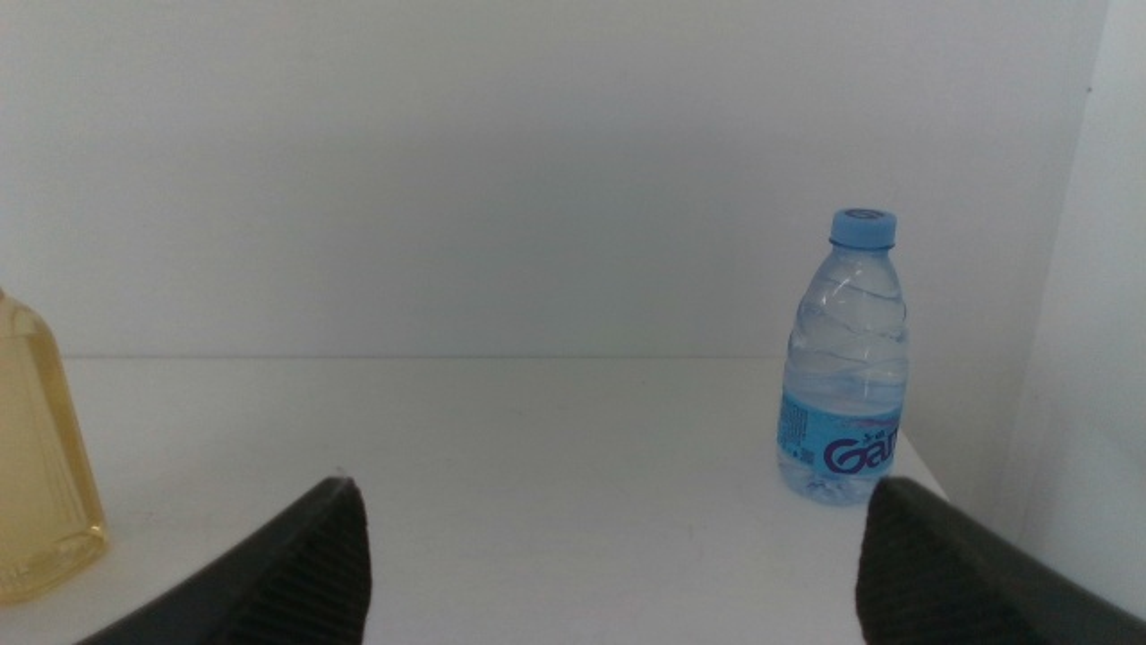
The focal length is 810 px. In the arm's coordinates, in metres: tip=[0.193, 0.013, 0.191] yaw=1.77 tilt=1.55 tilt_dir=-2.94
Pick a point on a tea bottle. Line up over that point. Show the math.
Tea bottle: at (36, 468)
Spot straight below the gripper: below the picture
Gap right in the picture ≈ -0.261 m
Gap up in the picture ≈ 0.235 m
Picture right, in the arm's axes = (cos(yaw), sin(yaw)) = (cos(1.77), sin(1.77)) = (-0.198, 0.980)
Picture up, in the arm's axes = (-sin(yaw), cos(yaw)) = (-0.980, -0.198)
Move = gap right * picture right + gap up * picture up = -0.261 * (-0.198, 0.980) + 0.235 * (-0.980, -0.198) = (-0.179, -0.302) m
New position = tip + move = (0.193, 0.013) + (-0.179, -0.302) = (0.014, -0.289) m
Length of the move = sqrt((-0.179)^2 + (-0.302)^2) = 0.351 m
Lined up already (within 0.02 m)? 0.351 >= 0.02, so no
